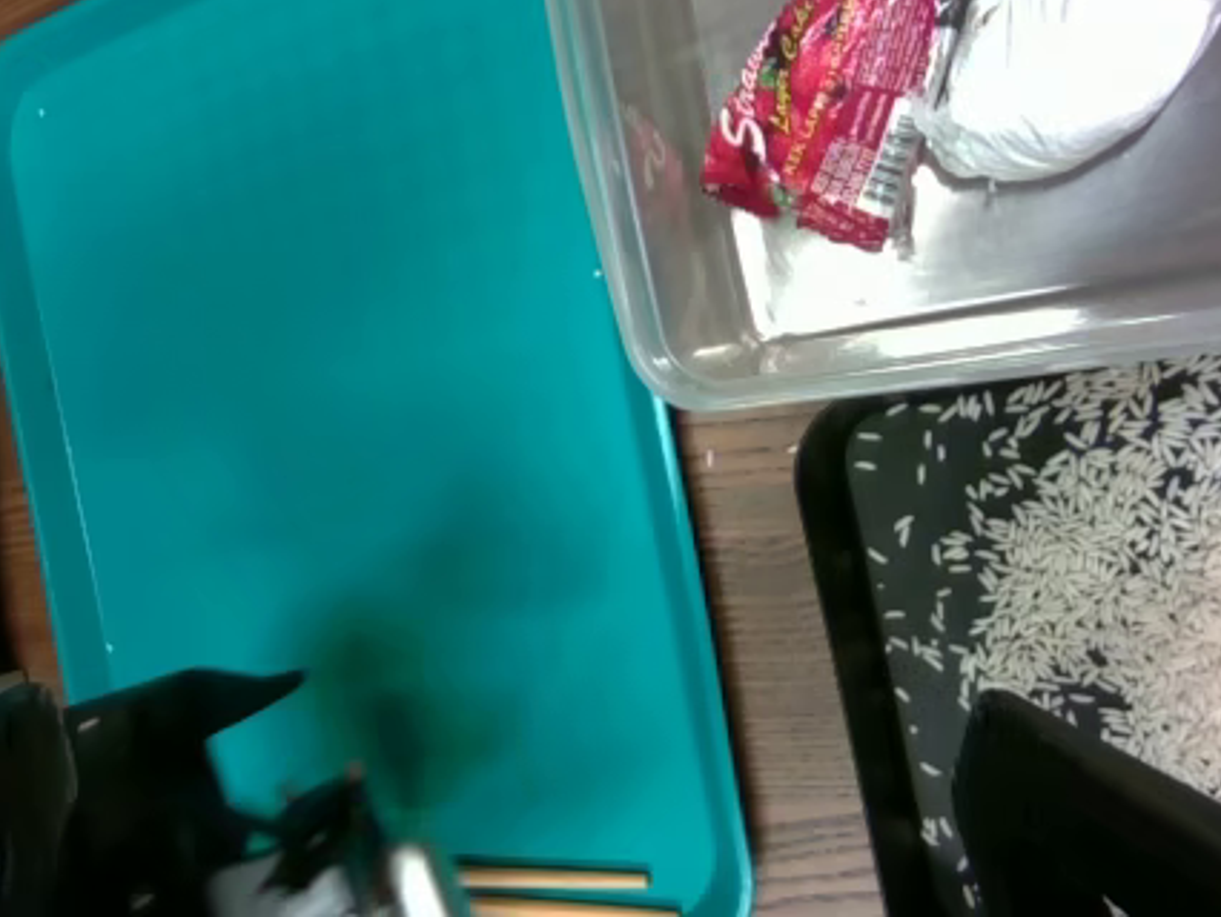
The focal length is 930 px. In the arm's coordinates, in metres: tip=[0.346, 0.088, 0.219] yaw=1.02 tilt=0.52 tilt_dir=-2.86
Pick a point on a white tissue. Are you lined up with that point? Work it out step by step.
White tissue: at (1099, 18)
Going straight down, the gripper lands at: (781, 449)
Error right in the image ≈ 0.076 m
Error up in the image ≈ 0.116 m
Image right, in the arm's axes = (cos(yaw), sin(yaw)) = (cos(1.02), sin(1.02)) = (0.523, 0.852)
Image up, in the arm's axes = (-sin(yaw), cos(yaw)) = (-0.852, 0.523)
Move = error right × image right + error up × image up = 0.076 × (0.523, 0.852) + 0.116 × (-0.852, 0.523) = (-0.059, 0.125) m
Target = tip + move = (0.346, 0.088) + (-0.059, 0.125) = (0.287, 0.213) m
Length of the move = √((-0.059)² + 0.125²) = 0.138 m
Lined up (within 0.02 m)? 0.138 ≥ 0.02, so no
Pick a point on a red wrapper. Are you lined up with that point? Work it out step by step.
Red wrapper: at (812, 147)
Going straight down, the gripper lands at: (781, 449)
Error right in the image ≈ 0.008 m
Error up in the image ≈ 0.093 m
Image right, in the arm's axes = (cos(yaw), sin(yaw)) = (cos(1.02), sin(1.02)) = (0.523, 0.852)
Image up, in the arm's axes = (-sin(yaw), cos(yaw)) = (-0.852, 0.523)
Move = error right × image right + error up × image up = 0.008 × (0.523, 0.852) + 0.093 × (-0.852, 0.523) = (-0.075, 0.055) m
Target = tip + move = (0.346, 0.088) + (-0.075, 0.055) = (0.271, 0.143) m
Length of the move = √((-0.075)² + 0.055²) = 0.093 m
Lined up (within 0.02 m)? 0.093 ≥ 0.02, so no
